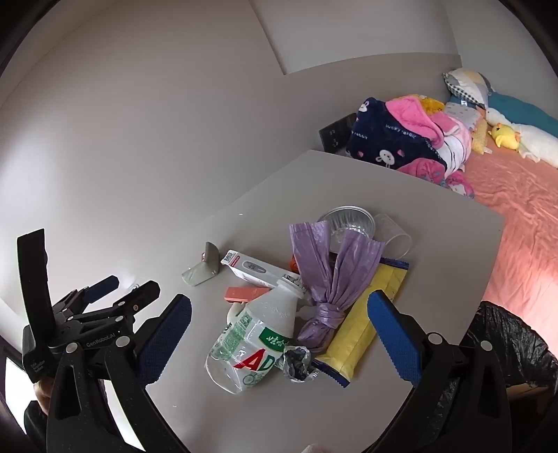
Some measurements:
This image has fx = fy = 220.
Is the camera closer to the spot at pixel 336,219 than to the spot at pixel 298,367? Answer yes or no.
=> No
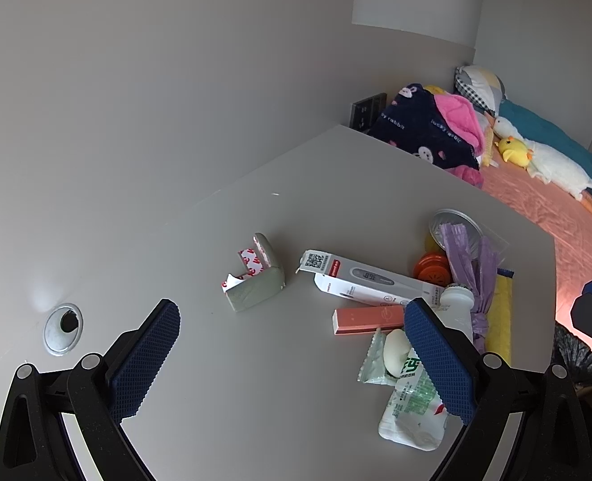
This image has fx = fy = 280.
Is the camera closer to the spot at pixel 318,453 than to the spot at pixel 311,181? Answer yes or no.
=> Yes
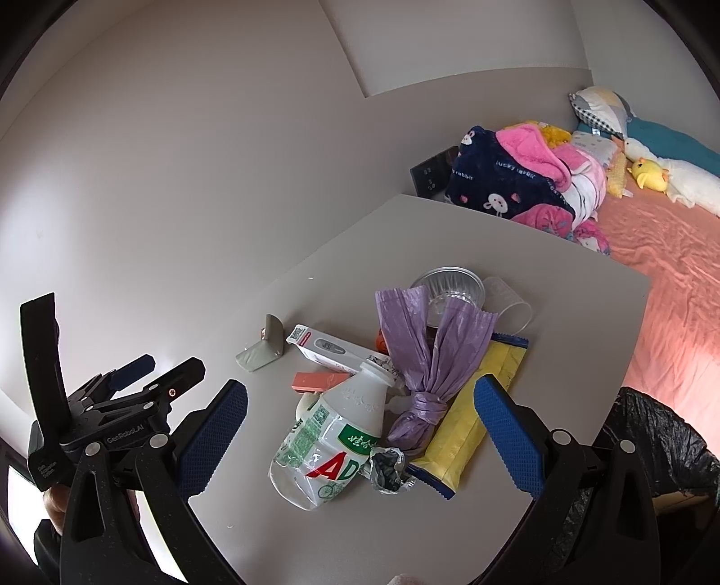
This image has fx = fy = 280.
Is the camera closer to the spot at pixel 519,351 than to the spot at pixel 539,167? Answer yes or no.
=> Yes
